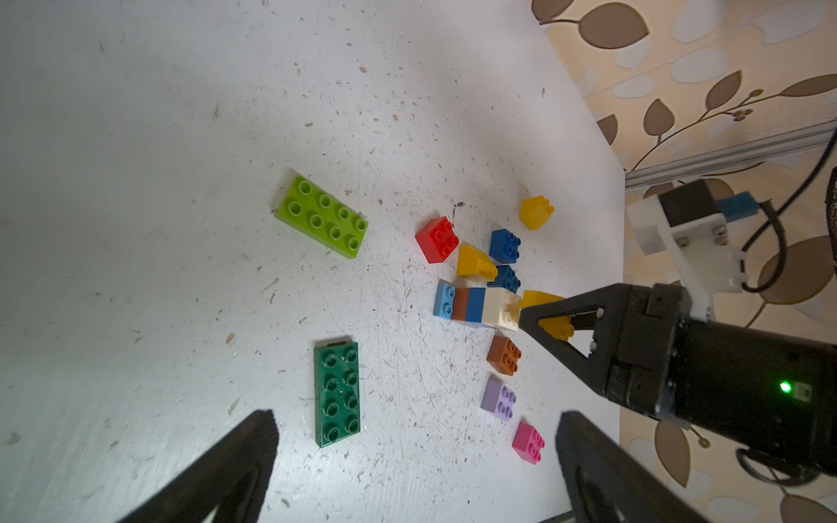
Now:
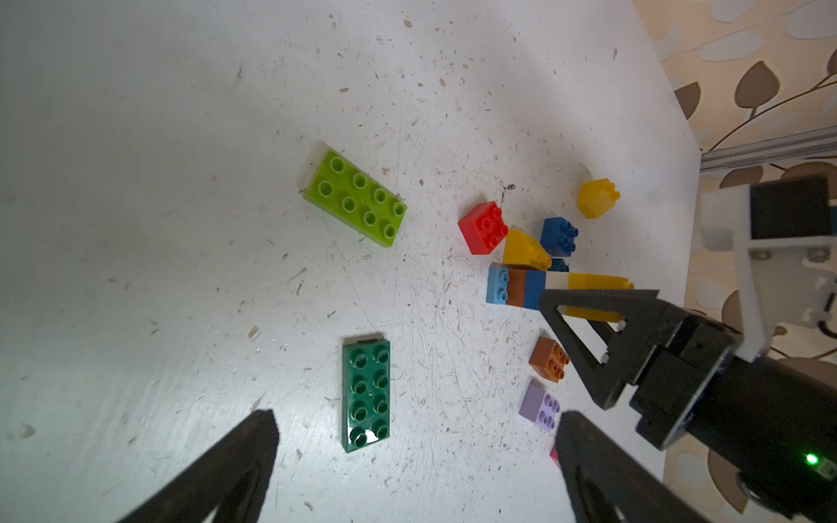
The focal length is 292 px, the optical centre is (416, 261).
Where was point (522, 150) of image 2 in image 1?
[468, 173]
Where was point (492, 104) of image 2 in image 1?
[439, 135]
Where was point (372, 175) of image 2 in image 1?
[336, 196]
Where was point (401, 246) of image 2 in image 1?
[365, 257]
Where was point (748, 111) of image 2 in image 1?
[655, 138]
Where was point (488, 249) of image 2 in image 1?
[442, 258]
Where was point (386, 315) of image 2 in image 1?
[354, 320]
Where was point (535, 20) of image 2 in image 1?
[473, 66]
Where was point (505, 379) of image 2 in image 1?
[466, 376]
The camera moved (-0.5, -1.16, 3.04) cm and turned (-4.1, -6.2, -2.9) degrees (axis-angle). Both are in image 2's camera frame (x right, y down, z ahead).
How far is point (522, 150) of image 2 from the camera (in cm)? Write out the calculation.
Same point in image 1: (468, 173)
Lens distortion: small
With the camera's turn undone = (468, 173) rotated by (4.1, 6.2, 2.9) degrees = (508, 151)
Disparity in x = 508 - 522 = -14 px
Pixels from centre = 508 - 416 = 92 px
Depth = (focal length × move right - pixels from centre × move ahead) / disparity = (292 × (-0.5) - 92 × 3.04) / (-14) = (-146 - 279.68) / (-14) = -425.68 / (-14) = 30.4 cm
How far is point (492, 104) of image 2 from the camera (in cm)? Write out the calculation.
Same point in image 1: (439, 135)
Lens distortion: small, but non-square pixels can throw off triangulation
Estimated depth ≈ 27.0 cm
